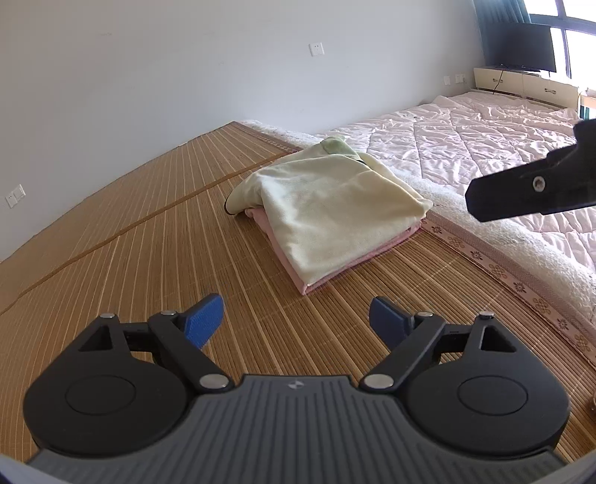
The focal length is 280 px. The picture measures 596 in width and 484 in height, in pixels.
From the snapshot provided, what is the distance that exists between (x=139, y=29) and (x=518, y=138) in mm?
2126

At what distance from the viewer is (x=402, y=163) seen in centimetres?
109.0

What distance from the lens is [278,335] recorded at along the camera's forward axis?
0.251 m

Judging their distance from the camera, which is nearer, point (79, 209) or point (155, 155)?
point (79, 209)

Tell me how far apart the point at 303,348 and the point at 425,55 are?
236.5cm

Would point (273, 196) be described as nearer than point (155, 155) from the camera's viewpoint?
Yes

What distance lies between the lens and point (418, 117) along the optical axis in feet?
5.337

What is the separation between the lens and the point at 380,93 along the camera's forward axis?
1752mm

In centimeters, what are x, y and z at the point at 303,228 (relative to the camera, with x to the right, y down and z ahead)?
(0.7, -0.7, 32.1)

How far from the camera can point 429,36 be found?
5.392 ft

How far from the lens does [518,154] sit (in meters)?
0.963

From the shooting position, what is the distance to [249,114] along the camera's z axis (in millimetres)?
1489

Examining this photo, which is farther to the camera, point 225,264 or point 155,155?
point 155,155

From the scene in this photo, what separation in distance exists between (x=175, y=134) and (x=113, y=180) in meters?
0.456

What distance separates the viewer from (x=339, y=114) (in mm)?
1710

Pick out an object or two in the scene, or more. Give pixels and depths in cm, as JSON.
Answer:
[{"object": "folded cream-yellow garment", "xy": [327, 208], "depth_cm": 32.9}, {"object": "bamboo mat", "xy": [149, 241], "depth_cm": 50.0}, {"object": "white wall", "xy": [149, 74], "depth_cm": 115.2}, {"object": "pink quilted bed", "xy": [484, 142], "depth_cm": 114.8}, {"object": "low cabinet", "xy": [511, 82], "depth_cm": 160.5}]

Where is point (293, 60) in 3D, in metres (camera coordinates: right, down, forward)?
(-0.021, -1.030, 1.429)

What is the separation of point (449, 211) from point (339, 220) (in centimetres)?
14.8
